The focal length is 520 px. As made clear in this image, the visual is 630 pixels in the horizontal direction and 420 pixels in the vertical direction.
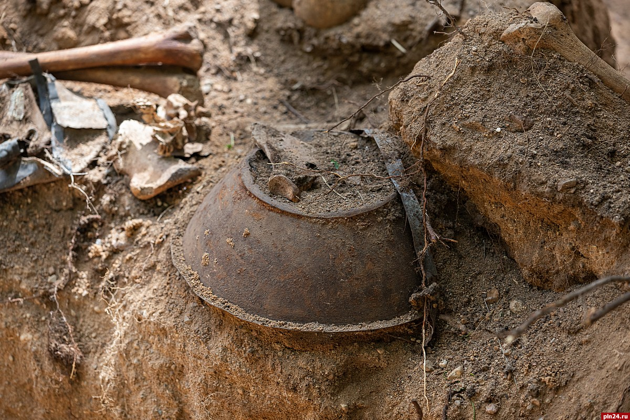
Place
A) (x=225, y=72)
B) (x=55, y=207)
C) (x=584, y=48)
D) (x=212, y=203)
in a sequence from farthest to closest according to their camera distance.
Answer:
(x=225, y=72) > (x=55, y=207) > (x=212, y=203) > (x=584, y=48)

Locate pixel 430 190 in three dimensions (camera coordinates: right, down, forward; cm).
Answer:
(50, -8, 227)

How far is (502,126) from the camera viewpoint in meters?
2.02

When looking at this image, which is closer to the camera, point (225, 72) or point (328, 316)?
point (328, 316)

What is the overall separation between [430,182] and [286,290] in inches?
30.4

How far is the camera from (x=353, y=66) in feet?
13.2

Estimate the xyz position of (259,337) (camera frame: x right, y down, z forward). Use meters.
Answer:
(-0.23, 0.54, 2.21)

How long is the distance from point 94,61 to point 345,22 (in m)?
1.81

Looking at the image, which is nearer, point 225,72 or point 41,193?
point 41,193

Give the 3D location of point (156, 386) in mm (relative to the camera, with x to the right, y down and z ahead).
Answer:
(-761, 847, 2523)

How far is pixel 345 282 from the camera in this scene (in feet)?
6.84

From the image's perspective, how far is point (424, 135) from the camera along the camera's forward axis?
210cm

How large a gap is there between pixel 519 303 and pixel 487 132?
2.25 ft

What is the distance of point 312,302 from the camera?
6.82 feet

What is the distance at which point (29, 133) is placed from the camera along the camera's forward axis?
3.05 meters

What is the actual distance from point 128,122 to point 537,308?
2.46m

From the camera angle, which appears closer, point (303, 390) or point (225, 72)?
point (303, 390)

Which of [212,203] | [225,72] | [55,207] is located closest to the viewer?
[212,203]

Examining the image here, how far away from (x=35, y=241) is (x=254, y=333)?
62.7 inches

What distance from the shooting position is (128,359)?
8.52ft

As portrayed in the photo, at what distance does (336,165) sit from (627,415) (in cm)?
141

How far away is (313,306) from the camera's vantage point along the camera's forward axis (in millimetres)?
2076

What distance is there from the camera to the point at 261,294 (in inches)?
83.7
